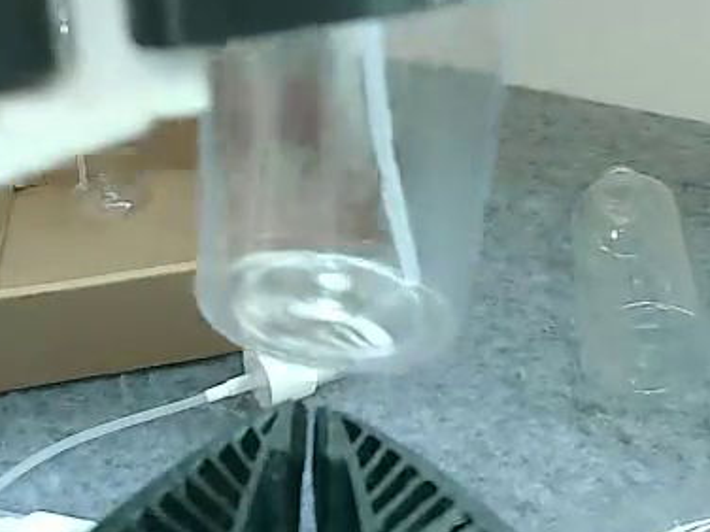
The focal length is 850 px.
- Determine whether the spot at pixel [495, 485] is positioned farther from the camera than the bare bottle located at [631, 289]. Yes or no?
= no
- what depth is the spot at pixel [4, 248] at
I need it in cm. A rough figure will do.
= 36
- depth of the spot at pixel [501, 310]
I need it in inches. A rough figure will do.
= 12
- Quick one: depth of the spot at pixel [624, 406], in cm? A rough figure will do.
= 27
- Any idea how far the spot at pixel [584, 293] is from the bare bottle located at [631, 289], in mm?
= 17
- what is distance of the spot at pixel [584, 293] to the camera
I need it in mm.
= 318
